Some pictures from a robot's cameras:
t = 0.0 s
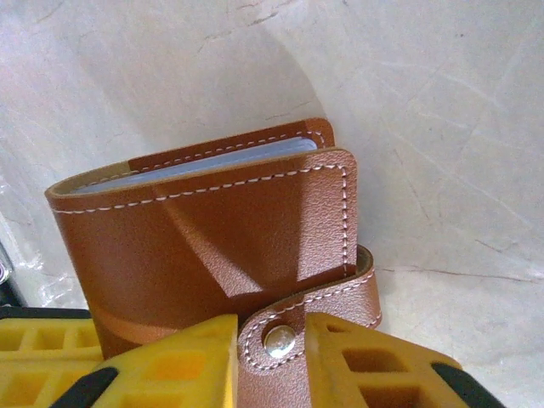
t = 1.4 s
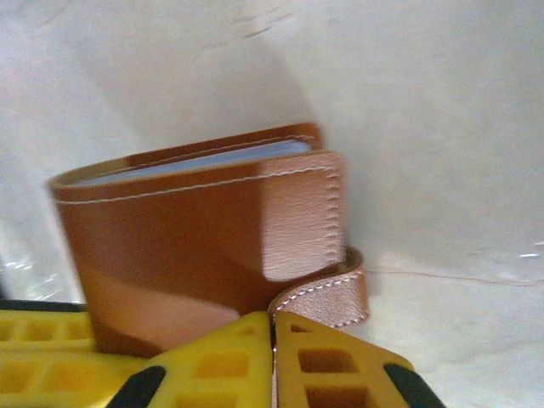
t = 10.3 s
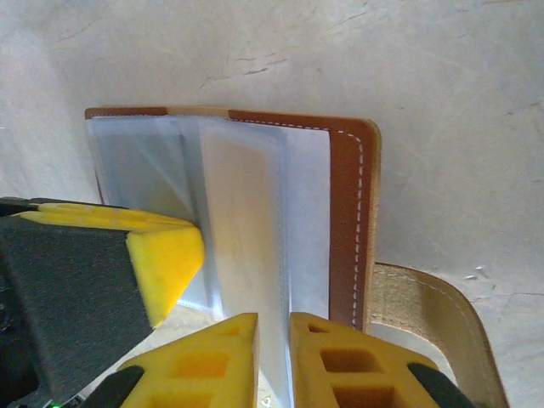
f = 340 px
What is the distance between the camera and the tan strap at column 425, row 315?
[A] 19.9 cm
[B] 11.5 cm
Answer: [B] 11.5 cm
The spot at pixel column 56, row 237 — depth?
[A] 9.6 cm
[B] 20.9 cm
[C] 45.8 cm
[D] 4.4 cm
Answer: [A] 9.6 cm
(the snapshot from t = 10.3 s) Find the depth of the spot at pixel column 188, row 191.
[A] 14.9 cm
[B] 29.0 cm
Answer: [A] 14.9 cm
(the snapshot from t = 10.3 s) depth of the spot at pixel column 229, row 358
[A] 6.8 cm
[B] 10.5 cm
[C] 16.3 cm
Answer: [A] 6.8 cm
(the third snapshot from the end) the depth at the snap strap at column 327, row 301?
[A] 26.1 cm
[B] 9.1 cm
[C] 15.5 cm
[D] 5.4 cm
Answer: [B] 9.1 cm
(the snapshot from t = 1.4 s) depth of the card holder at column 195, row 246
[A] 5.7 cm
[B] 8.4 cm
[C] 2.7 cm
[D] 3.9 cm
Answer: [B] 8.4 cm
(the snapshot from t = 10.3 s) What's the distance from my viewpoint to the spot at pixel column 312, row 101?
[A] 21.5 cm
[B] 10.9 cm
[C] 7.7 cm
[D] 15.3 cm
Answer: [B] 10.9 cm
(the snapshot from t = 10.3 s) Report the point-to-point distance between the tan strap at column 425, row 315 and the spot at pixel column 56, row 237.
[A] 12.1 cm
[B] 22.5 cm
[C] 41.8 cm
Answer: [A] 12.1 cm
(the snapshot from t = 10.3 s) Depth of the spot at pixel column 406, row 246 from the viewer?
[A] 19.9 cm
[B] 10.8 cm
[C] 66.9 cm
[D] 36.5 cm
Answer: [B] 10.8 cm
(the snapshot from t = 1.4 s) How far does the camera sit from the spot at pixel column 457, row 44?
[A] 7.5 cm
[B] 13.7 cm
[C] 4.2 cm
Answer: [A] 7.5 cm
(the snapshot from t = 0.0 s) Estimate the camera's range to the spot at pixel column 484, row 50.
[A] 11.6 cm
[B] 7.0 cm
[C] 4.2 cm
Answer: [B] 7.0 cm
